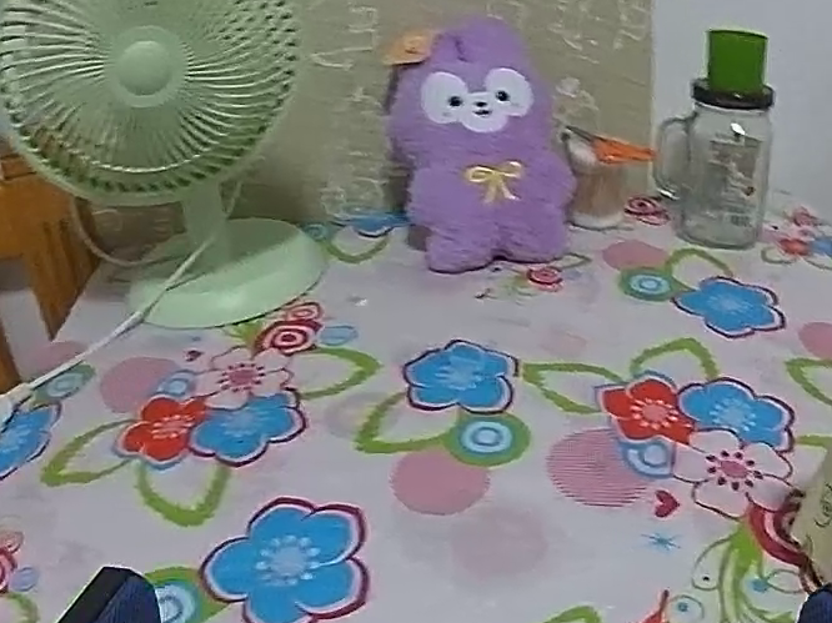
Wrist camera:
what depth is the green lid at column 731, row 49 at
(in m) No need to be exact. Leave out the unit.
0.56

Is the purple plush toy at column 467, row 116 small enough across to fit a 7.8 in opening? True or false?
True.

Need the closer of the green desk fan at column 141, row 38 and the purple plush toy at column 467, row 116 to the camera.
green desk fan

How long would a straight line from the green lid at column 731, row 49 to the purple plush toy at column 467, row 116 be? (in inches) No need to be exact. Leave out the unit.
9

